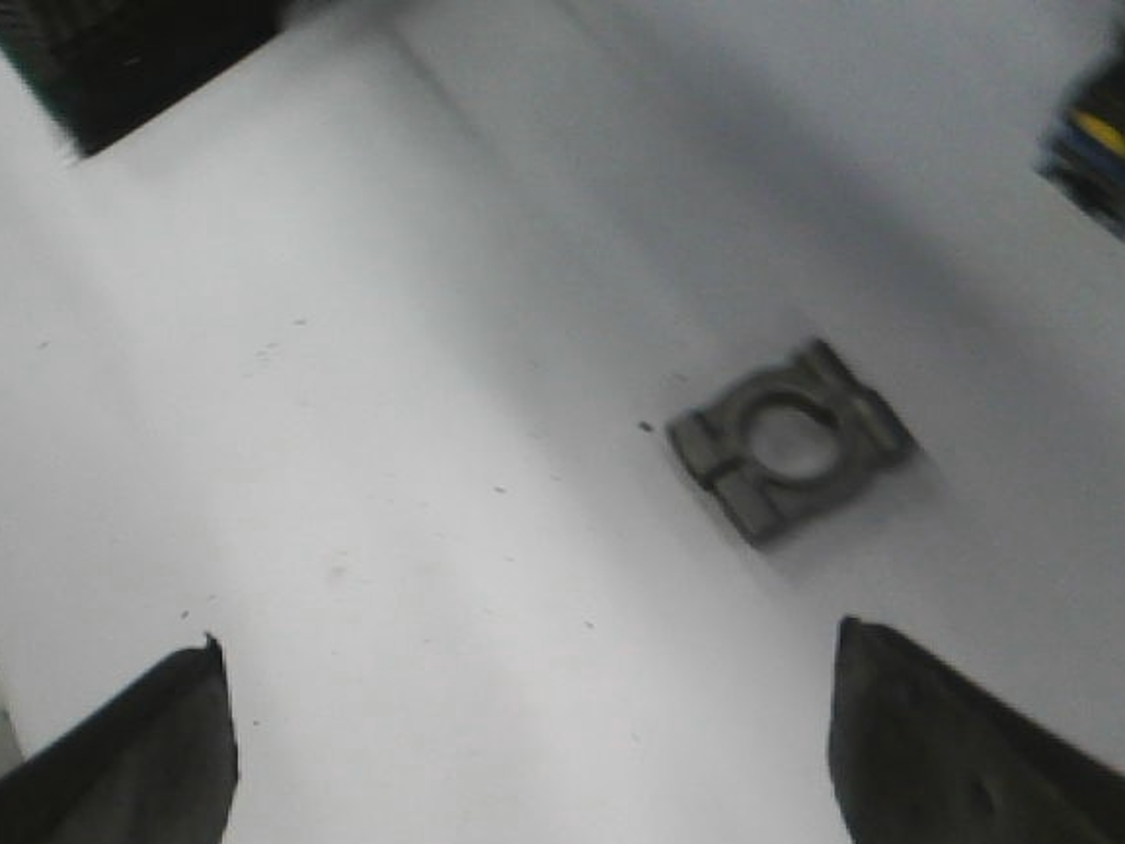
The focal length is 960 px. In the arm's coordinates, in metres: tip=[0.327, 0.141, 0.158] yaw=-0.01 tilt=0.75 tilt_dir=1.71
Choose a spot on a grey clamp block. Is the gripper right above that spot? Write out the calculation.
Grey clamp block: at (763, 498)
Spot straight below the gripper: (620, 776)
Gap right in the picture ≈ 0.044 m
Gap up in the picture ≈ 0.069 m
Picture right, in the arm's axes = (cos(yaw), sin(yaw)) = (cos(-0.01), sin(-0.01)) = (1.000, -0.010)
Picture up, in the arm's axes = (-sin(yaw), cos(yaw)) = (0.010, 1.000)
Move = gap right × picture right + gap up × picture up = 0.044 × (1.000, -0.010) + 0.069 × (0.010, 1.000) = (0.045, 0.069) m
New position = tip + move = (0.327, 0.141) + (0.045, 0.069) = (0.372, 0.210) m
Length of the move = √(0.045² + 0.069²) = 0.082 m
Lined up (within 0.02 m)? 0.082 ≥ 0.02, so no
